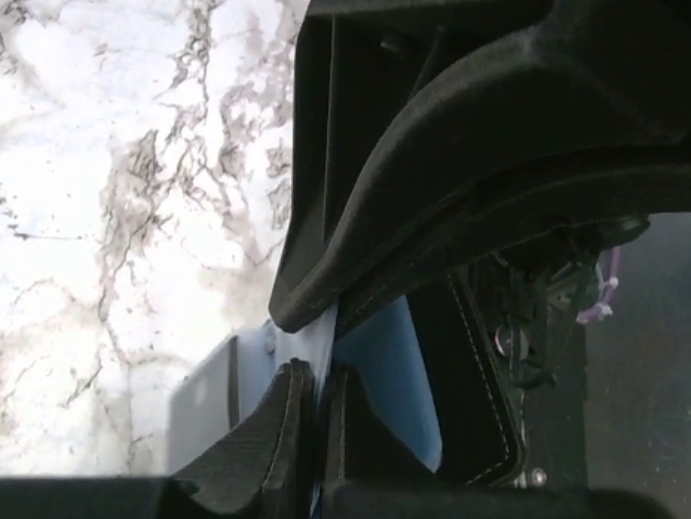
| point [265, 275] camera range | 37 cm |
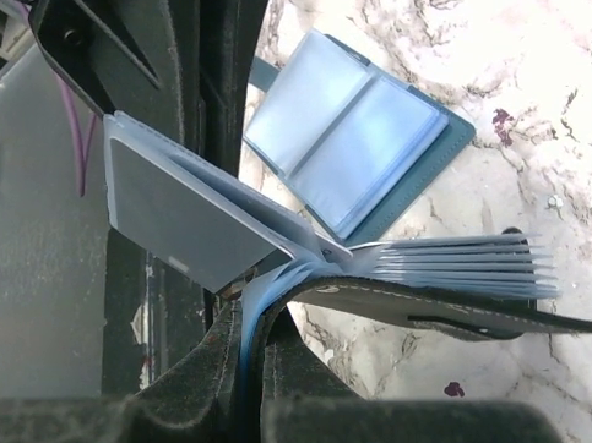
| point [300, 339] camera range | 11 cm |
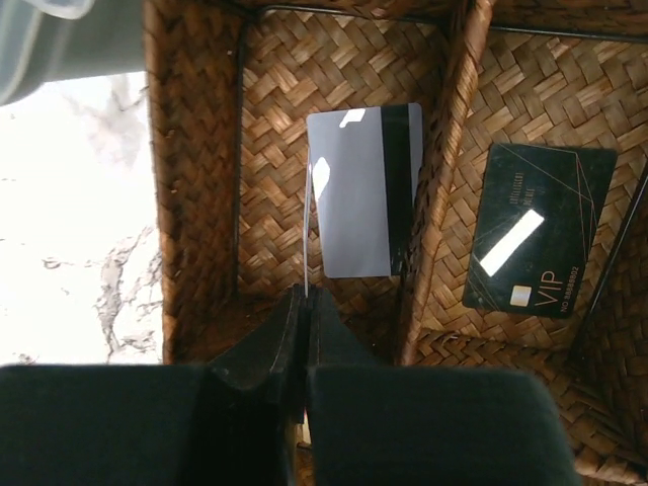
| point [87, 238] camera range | 24 cm |
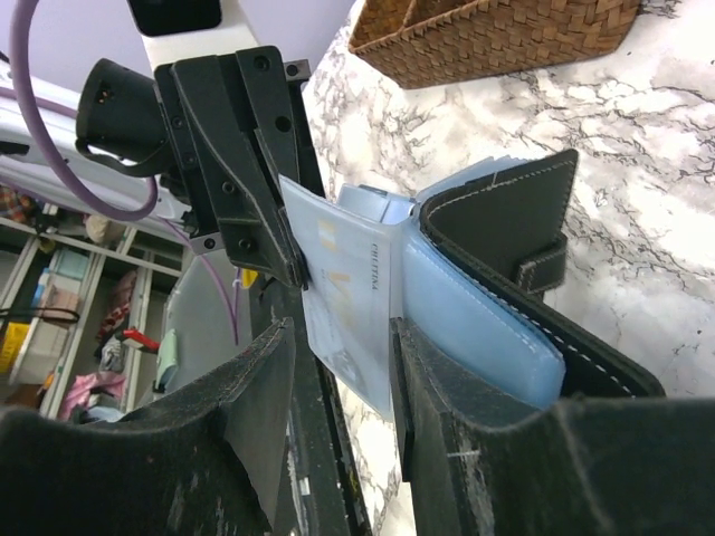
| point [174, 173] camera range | 31 cm |
